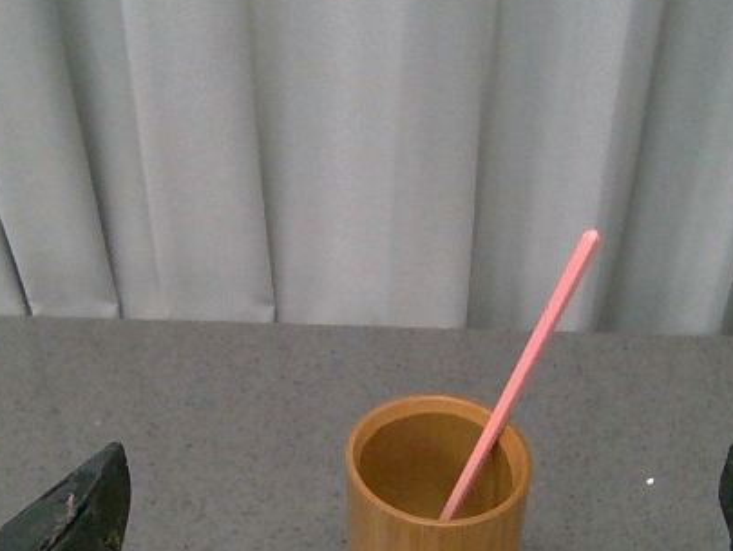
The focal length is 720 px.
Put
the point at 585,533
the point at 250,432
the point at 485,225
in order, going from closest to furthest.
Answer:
the point at 585,533, the point at 250,432, the point at 485,225

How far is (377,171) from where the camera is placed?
1.869ft

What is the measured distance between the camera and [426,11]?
50.5cm

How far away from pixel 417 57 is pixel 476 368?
24.6 cm

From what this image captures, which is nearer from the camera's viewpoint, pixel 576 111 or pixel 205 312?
pixel 576 111

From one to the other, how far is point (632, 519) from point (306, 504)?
20.6 cm

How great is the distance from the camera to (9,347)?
0.60 m

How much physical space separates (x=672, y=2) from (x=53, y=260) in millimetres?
541

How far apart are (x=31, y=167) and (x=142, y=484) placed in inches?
10.59

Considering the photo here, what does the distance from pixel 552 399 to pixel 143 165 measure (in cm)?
36.4

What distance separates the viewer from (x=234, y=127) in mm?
552

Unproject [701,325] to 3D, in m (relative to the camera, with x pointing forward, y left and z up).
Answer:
(0.642, -0.297, -0.044)

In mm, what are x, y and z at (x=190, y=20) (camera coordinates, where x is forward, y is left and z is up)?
(505, 123, 177)

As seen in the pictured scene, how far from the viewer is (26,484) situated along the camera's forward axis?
47.0cm

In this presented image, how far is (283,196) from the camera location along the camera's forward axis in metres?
0.61

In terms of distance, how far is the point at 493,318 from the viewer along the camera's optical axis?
2.210 feet

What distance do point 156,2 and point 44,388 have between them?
11.93 inches

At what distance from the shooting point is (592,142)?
0.56m

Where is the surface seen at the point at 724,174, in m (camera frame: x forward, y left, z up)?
(0.583, -0.287, 0.080)

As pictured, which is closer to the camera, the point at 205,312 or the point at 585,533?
the point at 585,533

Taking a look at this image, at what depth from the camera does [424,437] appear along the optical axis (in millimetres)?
352

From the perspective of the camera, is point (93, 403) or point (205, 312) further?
point (205, 312)

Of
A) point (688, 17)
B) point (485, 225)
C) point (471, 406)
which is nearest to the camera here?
point (471, 406)
